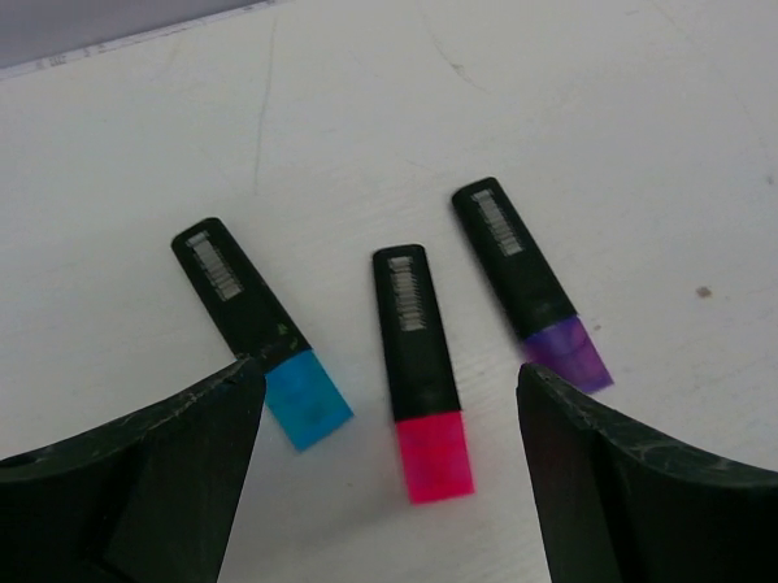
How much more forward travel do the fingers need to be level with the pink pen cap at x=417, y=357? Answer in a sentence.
The approach-axis offset between the TCP and the pink pen cap at x=417, y=357 is 0.035 m.

